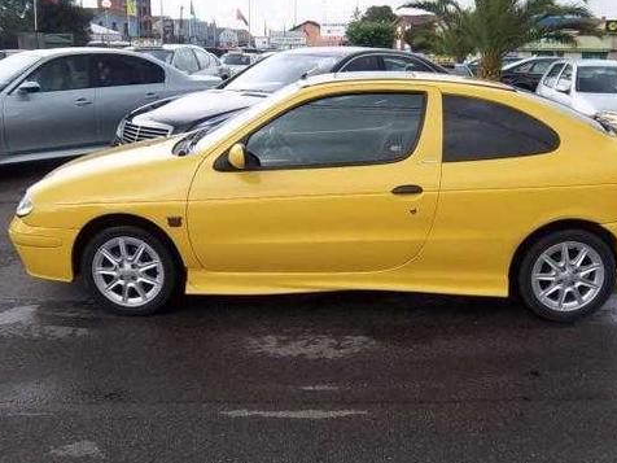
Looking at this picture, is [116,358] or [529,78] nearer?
[116,358]

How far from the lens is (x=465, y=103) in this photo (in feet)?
15.3

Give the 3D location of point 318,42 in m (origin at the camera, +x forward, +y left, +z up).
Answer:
(74.44, -0.98, 18.99)

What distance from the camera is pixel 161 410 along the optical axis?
3.70m

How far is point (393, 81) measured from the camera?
4.72 metres

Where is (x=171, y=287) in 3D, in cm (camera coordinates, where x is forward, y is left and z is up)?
(478, 87, -36)

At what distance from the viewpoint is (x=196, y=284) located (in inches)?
187

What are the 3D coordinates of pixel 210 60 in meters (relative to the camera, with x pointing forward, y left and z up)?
(17.48, 2.29, 4.02)

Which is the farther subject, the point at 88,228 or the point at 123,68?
the point at 123,68

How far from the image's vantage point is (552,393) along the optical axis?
387 centimetres

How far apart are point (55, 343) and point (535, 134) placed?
3221 mm

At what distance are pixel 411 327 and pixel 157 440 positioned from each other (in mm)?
1926

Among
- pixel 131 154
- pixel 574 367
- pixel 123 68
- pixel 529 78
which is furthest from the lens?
pixel 529 78

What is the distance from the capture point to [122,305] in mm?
4840

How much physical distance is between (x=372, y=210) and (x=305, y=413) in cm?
138

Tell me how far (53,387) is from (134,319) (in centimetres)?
93

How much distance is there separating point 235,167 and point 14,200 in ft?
15.6

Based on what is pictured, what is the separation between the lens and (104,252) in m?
4.76

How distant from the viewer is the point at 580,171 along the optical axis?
4562mm

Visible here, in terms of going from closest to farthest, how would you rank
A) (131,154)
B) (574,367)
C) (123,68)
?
(574,367) < (131,154) < (123,68)

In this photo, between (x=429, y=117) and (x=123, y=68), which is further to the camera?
(x=123, y=68)

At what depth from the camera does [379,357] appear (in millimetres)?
4303

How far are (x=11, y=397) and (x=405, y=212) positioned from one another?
7.90 feet
